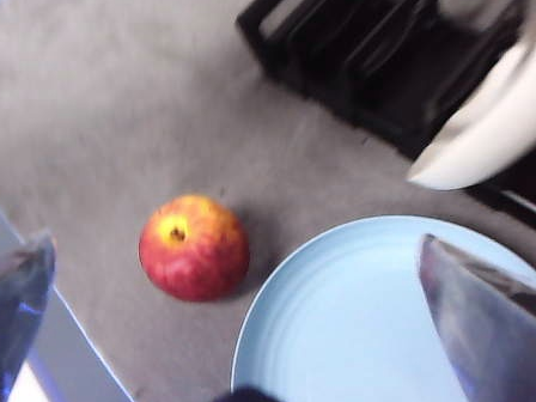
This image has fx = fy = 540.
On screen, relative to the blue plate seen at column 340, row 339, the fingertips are higher.
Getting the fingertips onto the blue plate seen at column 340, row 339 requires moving 65mm to the right, 168mm down and 162mm forward.
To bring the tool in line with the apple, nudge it left.
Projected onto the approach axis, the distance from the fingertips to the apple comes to 197mm.
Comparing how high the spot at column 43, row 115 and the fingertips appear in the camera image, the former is higher.
